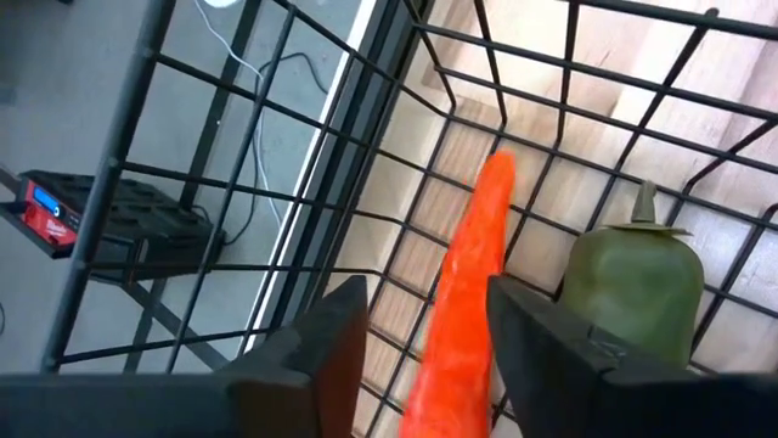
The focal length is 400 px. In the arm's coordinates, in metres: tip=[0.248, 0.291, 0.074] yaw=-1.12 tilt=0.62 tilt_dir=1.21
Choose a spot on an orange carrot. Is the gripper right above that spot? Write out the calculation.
Orange carrot: pixel (468, 292)
Going straight down, the gripper lands at: (470, 281)
Gap right in the image ≈ -0.001 m
Gap up in the image ≈ -0.004 m
Image right, in the arm's axes = (cos(yaw), sin(yaw)) = (cos(-1.12), sin(-1.12)) = (0.436, -0.900)
Image up, in the arm's axes = (-sin(yaw), cos(yaw)) = (0.900, 0.436)
Move = gap right * image right + gap up * image up = -0.001 * (0.436, -0.900) + (-0.004) * (0.900, 0.436) = (-0.004, -0.001) m
New position = tip + move = (0.248, 0.291) + (-0.004, -0.001) = (0.244, 0.290) m
Length of the move = sqrt((-0.004)^2 + (-0.001)^2) = 0.004 m
Lined up (within 0.02 m)? 0.004 < 0.02, so yes
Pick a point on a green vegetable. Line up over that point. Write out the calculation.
Green vegetable: pixel (632, 286)
Going straight down, the gripper lands at: (470, 281)
Gap right in the image ≈ 0.053 m
Gap up in the image ≈ 0.000 m
Image right, in the arm's axes = (cos(yaw), sin(yaw)) = (cos(-1.12), sin(-1.12)) = (0.436, -0.900)
Image up, in the arm's axes = (-sin(yaw), cos(yaw)) = (0.900, 0.436)
Move = gap right * image right + gap up * image up = 0.053 * (0.436, -0.900) + 0.000 * (0.900, 0.436) = (0.023, -0.048) m
New position = tip + move = (0.248, 0.291) + (0.023, -0.048) = (0.271, 0.243) m
Length of the move = sqrt(0.023^2 + (-0.048)^2) = 0.053 m
Lined up before moving (within 0.02 m)? 0.053 >= 0.02, so no
